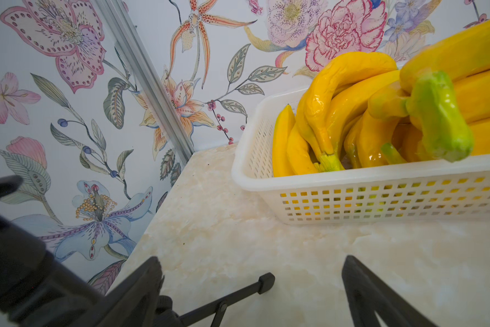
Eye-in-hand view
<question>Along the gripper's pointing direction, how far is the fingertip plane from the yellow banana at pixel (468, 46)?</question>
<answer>about 9.7 centimeters</answer>
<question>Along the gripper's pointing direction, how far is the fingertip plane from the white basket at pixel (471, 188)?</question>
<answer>about 6.6 centimeters</answer>
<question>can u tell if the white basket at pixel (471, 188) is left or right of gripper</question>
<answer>right</answer>
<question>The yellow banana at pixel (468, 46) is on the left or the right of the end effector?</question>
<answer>right</answer>
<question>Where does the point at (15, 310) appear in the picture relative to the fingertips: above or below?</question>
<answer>below</answer>
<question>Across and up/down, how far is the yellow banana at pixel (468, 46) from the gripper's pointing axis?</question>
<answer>16.1 centimeters right, then 9.7 centimeters up</answer>
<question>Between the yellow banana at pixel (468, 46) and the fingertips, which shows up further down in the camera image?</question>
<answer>the fingertips</answer>
